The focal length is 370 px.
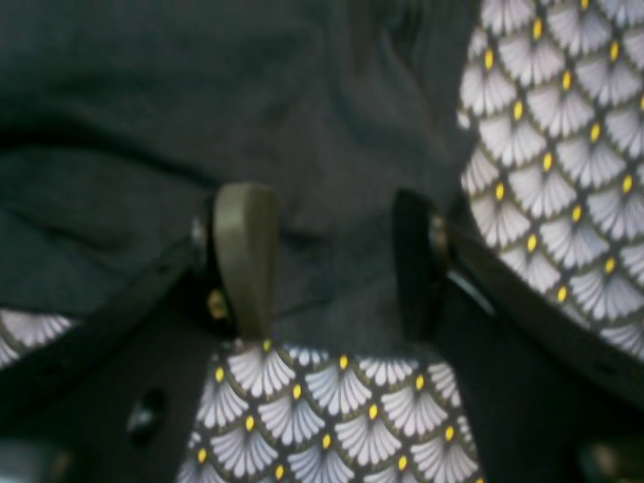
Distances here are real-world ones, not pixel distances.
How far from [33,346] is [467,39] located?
259mm

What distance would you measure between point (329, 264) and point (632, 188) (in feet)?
0.497

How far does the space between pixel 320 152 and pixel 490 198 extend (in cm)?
8.5

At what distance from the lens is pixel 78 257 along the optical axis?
0.592ft

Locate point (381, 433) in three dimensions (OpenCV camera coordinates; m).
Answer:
(0.029, 0.094, 0.178)

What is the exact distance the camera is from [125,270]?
179 millimetres

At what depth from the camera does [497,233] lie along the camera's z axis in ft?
0.577

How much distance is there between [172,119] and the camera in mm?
180

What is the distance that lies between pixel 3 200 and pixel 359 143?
176 millimetres

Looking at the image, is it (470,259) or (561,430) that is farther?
(470,259)

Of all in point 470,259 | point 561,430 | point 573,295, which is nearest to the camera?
point 561,430

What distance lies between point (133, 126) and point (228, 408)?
0.144 m

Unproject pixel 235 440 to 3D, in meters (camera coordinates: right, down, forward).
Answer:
(-0.041, 0.096, 0.178)

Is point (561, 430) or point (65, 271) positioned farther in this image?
point (65, 271)

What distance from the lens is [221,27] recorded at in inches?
7.04

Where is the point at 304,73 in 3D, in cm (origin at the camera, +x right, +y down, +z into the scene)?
(-0.8, -8.1, 17.8)

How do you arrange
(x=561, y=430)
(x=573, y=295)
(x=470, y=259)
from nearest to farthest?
1. (x=561, y=430)
2. (x=470, y=259)
3. (x=573, y=295)

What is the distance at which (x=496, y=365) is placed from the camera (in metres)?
0.068

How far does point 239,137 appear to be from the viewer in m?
0.179

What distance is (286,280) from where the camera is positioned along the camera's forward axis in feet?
0.582

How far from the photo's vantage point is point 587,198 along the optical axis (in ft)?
0.571

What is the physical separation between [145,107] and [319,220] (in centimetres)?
10.1
